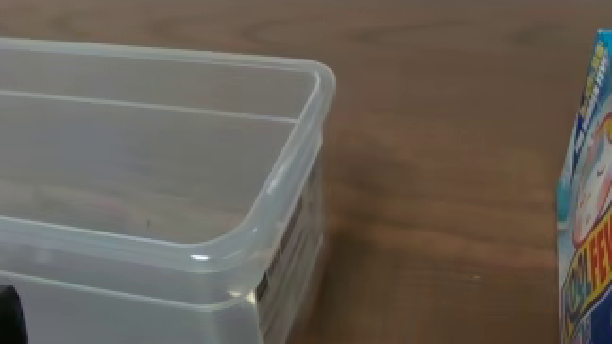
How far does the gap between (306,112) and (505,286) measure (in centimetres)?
13.0

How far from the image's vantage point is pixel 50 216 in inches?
14.43

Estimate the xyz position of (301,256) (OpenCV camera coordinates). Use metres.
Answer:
(-0.002, 0.036, 0.274)

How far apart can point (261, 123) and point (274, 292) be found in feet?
0.322

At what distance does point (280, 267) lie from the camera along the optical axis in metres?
0.234

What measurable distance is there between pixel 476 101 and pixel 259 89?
18.7cm

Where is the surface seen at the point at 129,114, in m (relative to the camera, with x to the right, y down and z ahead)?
(-0.095, -0.031, 0.332)

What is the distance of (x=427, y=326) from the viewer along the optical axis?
28.3 centimetres

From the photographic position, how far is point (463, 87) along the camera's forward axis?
43.2 cm

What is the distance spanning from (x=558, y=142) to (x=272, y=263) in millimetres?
233

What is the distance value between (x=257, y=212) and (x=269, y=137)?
0.100 metres

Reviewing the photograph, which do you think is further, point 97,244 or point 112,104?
point 112,104

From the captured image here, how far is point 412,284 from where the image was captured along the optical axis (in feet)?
0.992

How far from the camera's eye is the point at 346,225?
0.338m

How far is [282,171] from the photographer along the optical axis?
0.228 m

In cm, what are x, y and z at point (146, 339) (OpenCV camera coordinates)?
(-6.1, 6.3, 24.3)

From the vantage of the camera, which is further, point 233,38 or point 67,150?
point 233,38

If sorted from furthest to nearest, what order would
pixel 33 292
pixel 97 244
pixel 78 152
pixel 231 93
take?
pixel 78 152 > pixel 231 93 > pixel 33 292 > pixel 97 244

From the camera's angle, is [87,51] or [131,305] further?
[87,51]

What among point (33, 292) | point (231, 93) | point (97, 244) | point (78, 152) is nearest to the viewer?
point (97, 244)

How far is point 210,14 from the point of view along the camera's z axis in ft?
1.886

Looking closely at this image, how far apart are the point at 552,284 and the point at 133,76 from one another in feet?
0.758

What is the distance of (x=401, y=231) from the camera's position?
33.0cm
